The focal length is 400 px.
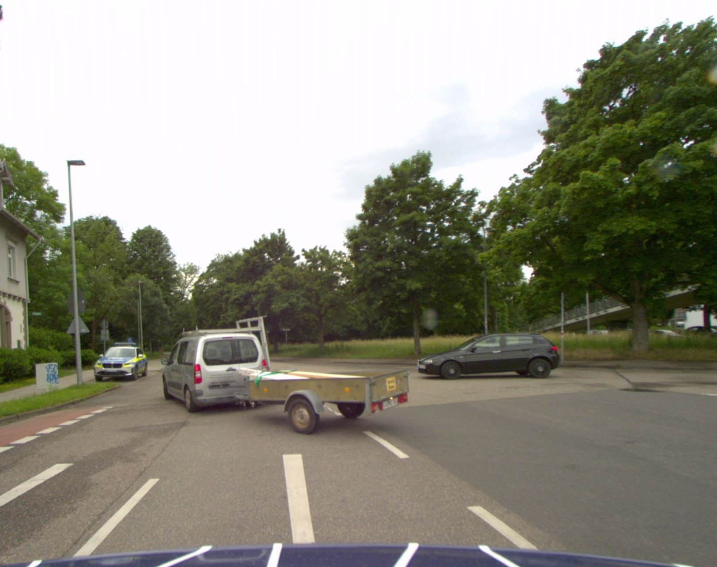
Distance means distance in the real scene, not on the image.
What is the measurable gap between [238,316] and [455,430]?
3789 cm

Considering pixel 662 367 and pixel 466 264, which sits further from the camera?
pixel 466 264

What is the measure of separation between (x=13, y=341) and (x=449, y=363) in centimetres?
2367

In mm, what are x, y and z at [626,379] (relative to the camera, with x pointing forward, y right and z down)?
(13964, 7962, 3091)

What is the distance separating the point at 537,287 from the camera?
980 inches

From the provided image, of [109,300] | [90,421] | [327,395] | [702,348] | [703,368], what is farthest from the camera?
[109,300]

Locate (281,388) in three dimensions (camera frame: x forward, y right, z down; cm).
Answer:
(654, -134, 178)

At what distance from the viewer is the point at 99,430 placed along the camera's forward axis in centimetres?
684

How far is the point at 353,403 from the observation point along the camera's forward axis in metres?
5.82

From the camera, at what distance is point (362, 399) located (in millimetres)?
5744

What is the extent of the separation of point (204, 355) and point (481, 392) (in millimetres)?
7400

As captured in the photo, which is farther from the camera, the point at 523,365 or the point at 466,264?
the point at 466,264

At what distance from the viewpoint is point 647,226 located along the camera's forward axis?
16.6 m

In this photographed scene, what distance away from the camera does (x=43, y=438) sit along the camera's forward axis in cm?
610

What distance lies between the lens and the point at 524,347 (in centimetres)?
1453

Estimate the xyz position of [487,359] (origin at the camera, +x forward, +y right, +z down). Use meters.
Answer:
(13.32, 3.80, 2.42)

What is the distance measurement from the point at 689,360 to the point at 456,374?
39.4 feet

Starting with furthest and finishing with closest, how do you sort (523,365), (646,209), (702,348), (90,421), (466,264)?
(466,264)
(702,348)
(646,209)
(523,365)
(90,421)

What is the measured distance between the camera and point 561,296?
902 inches

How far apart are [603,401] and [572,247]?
34.2ft

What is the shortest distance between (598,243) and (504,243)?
3070 mm

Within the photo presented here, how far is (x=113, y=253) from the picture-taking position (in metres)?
38.7

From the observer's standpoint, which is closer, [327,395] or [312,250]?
[327,395]
